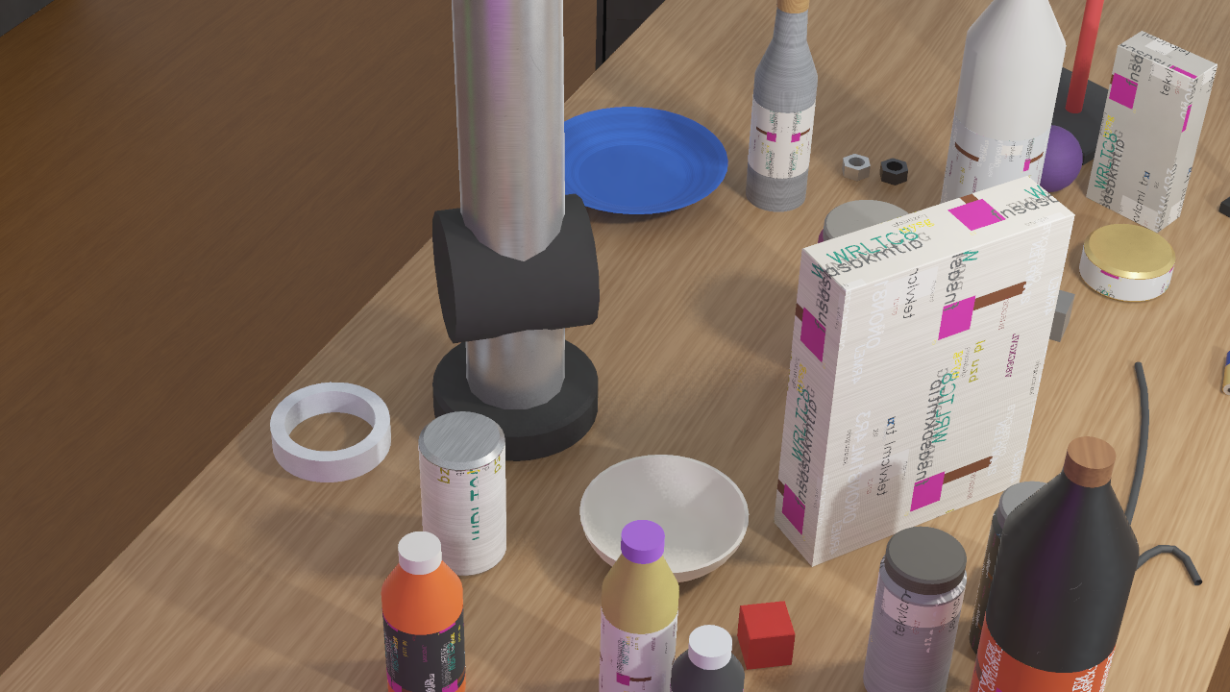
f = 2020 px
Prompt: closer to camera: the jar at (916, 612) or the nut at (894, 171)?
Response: the jar

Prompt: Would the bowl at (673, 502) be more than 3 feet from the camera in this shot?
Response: yes

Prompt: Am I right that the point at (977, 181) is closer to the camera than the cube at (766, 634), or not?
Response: no

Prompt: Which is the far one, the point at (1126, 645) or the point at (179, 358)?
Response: the point at (179, 358)

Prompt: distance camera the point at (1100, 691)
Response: 4.5 feet

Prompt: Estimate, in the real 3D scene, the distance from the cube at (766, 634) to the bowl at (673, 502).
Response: 0.6 feet

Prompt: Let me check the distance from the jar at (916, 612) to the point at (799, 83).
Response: 2.1 feet

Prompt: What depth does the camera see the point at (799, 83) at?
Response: 6.2 feet

